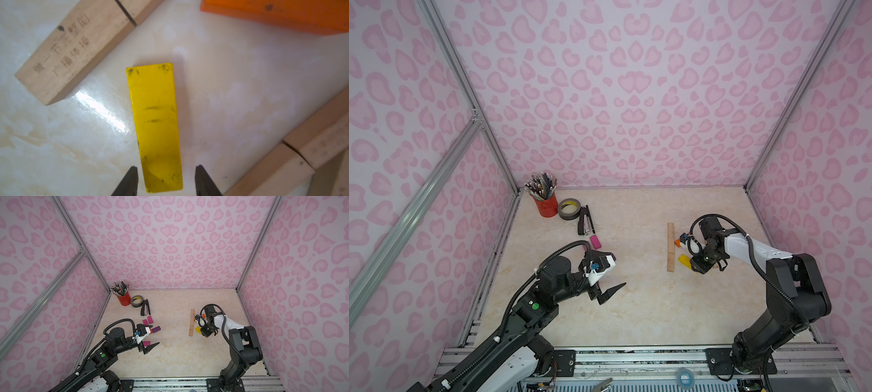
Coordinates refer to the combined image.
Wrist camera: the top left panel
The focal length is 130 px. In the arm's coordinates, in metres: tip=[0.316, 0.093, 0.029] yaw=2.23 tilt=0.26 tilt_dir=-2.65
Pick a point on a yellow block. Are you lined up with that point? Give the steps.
Yellow block: pixel (157, 123)
Going straight down, the gripper lands at: (165, 174)
Gap right in the image ≈ -0.005 m
Gap up in the image ≈ 0.037 m
Image right, in the arm's axes = (cos(yaw), sin(yaw)) = (cos(2.23), sin(2.23)) = (-0.612, 0.790)
Image up, in the arm's axes = (-sin(yaw), cos(yaw)) = (-0.790, -0.612)
Move = gap right × image right + gap up × image up = -0.005 × (-0.612, 0.790) + 0.037 × (-0.790, -0.612) = (-0.026, -0.027) m
New position = tip + move = (0.316, 0.093) + (-0.026, -0.027) = (0.290, 0.066) m
Distance to move = √((-0.026)² + (-0.027)²) = 0.037 m
Lined up (within 0.02 m)? 0.037 ≥ 0.02, so no
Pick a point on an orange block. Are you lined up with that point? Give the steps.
Orange block: pixel (279, 5)
Going straight down, the gripper lands at: (165, 174)
Gap right in the image ≈ 0.063 m
Gap up in the image ≈ 0.103 m
Image right, in the arm's axes = (cos(yaw), sin(yaw)) = (cos(2.23), sin(2.23)) = (-0.612, 0.790)
Image up, in the arm's axes = (-sin(yaw), cos(yaw)) = (-0.790, -0.612)
Move = gap right × image right + gap up × image up = 0.063 × (-0.612, 0.790) + 0.103 × (-0.790, -0.612) = (-0.120, -0.013) m
New position = tip + move = (0.316, 0.093) + (-0.120, -0.013) = (0.196, 0.080) m
Distance to move = √((-0.120)² + (-0.013)²) = 0.121 m
Lined up (within 0.02 m)? 0.121 ≥ 0.02, so no
